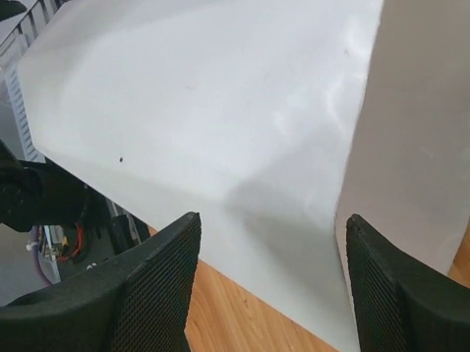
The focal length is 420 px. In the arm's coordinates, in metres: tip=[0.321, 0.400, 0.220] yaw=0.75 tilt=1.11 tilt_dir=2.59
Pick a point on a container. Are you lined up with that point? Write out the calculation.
Container: pixel (250, 101)
Spot straight below the gripper: (272, 223)
Gap right in the picture ≈ -0.006 m
Gap up in the picture ≈ 0.043 m
Picture right, in the arm's axes = (cos(yaw), sin(yaw)) = (cos(0.75), sin(0.75)) = (0.732, 0.682)
Picture up, in the arm's axes = (-sin(yaw), cos(yaw)) = (-0.682, 0.732)
Move = gap right × picture right + gap up × picture up = -0.006 × (0.732, 0.682) + 0.043 × (-0.682, 0.732) = (-0.034, 0.027) m
Target = tip + move = (0.321, 0.400) + (-0.034, 0.027) = (0.287, 0.427) m
Distance to move = √((-0.034)² + 0.027²) = 0.043 m
Lined up (within 0.02 m)? 0.043 ≥ 0.02, so no
